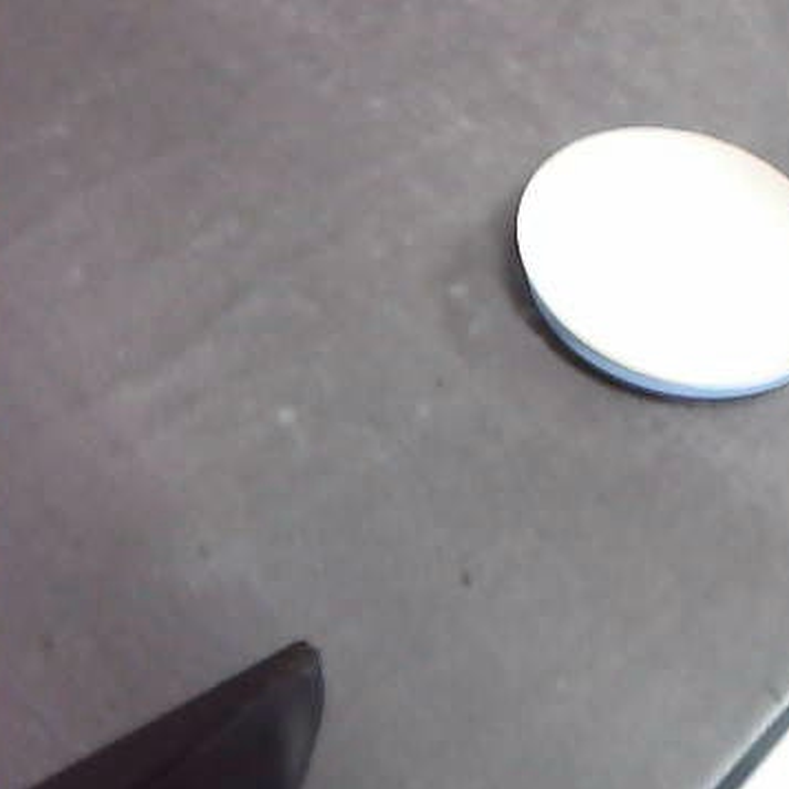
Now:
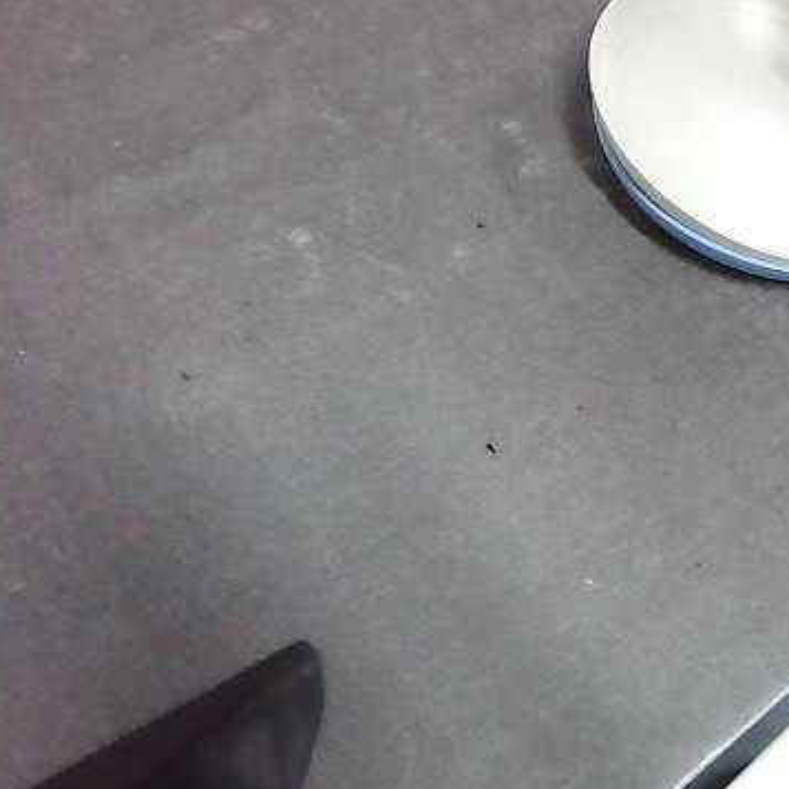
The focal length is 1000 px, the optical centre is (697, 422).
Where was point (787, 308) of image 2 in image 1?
[711, 422]
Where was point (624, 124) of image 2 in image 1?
[551, 284]
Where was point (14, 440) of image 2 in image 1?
[65, 626]
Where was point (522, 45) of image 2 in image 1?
[461, 215]
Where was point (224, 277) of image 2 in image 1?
[225, 459]
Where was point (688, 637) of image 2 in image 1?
[648, 723]
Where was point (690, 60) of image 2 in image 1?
[606, 213]
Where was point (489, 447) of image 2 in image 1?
[465, 579]
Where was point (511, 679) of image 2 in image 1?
[502, 778]
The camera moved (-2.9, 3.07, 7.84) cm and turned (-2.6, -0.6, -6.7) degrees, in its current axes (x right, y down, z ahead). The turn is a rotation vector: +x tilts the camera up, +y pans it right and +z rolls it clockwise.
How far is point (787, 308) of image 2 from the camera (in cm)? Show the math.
In image 1: (711, 422)
Lens distortion: small
Corrected for the turn = (711, 422) rotated by (2.6, 0.6, 6.7) degrees = (724, 379)
Parallax in y = 379 − 308 = 71 px
Pixels from centre = 379 − 422 = -43 px
Depth = (focal length × move down − pixels from centre × move ahead) ÷ parallax = (1000 × 3.07 − (-43) × 7.84) ÷ 71 = (3070 − (-337.12)) ÷ 71 = 3407.12 ÷ 71 = 48.0 cm
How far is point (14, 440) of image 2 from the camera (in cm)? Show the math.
In image 1: (65, 626)
Lens distortion: small
Corrected for the turn = (65, 626) rotated by (2.6, 0.6, 6.7) degrees = (67, 505)
Parallax in y = 505 − 440 = 65 px
Pixels from centre = 505 − 422 = 83 px
Depth = (focal length × move down − pixels from centre × move ahead) ÷ parallax = (1000 × 3.07 − 83 × 7.84) ÷ 65 = (3070 − 650.72) ÷ 65 = 2419.28 ÷ 65 = 37.2 cm
